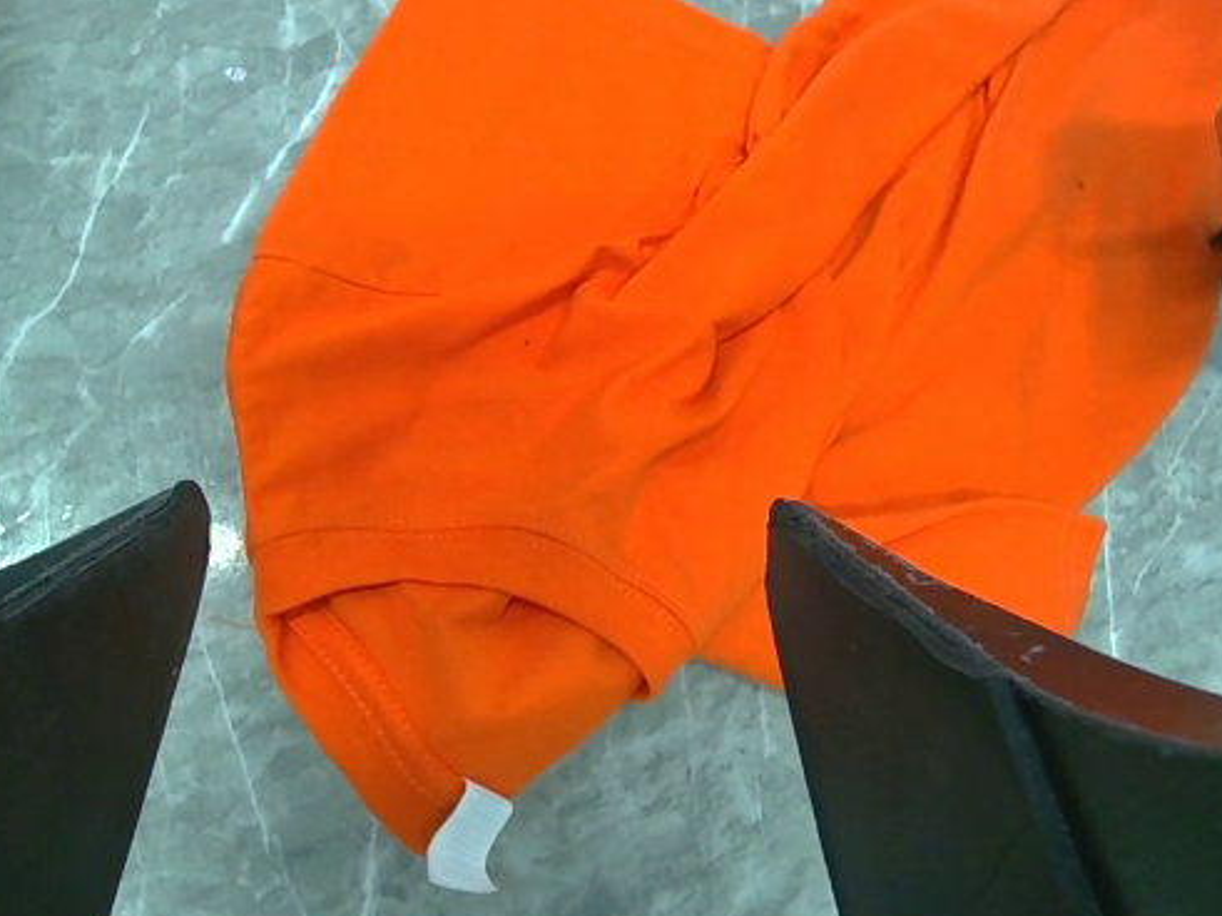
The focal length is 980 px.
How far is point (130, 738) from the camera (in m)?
0.122
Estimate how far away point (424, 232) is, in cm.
35.1
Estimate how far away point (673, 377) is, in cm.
32.8
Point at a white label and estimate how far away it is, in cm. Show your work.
Position in the image: (466, 837)
Edges: (456, 888), (480, 784)
Span in the image = sqrt((480 - 456)^2 + (888 - 784)^2) = 107 px
True span ≈ 2.9 cm
Depth = focal length * true span / span in the image = 980 * 2.9 / 107 = 26.6 cm
